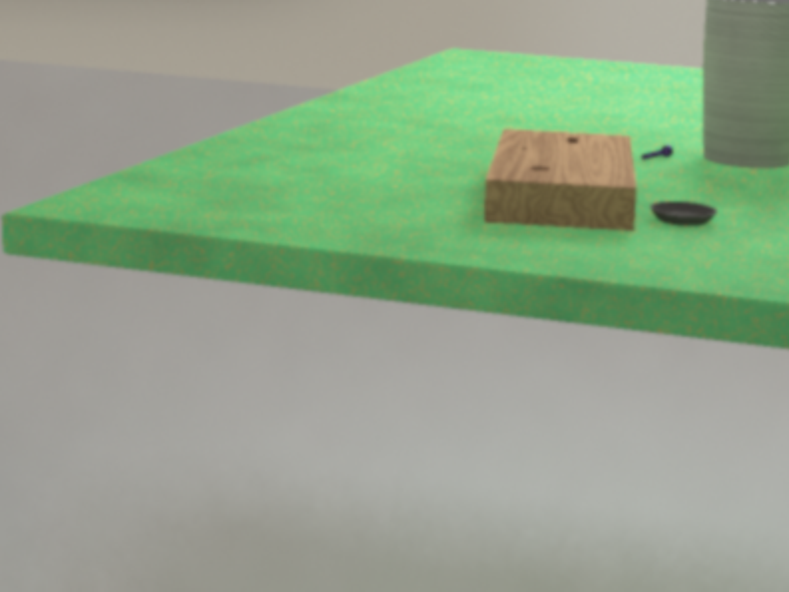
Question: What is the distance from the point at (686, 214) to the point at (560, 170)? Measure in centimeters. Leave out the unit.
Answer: 10.2

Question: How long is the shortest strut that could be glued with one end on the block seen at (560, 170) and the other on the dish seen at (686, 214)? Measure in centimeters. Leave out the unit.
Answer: 1.2

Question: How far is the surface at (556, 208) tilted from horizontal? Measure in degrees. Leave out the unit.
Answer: 90

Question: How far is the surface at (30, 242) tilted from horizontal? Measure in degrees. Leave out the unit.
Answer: 90

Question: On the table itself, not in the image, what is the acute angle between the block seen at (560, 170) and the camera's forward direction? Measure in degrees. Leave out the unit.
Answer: 7

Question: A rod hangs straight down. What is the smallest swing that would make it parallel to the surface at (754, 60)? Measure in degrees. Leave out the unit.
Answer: 2

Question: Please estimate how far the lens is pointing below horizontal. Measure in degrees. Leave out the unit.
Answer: 17

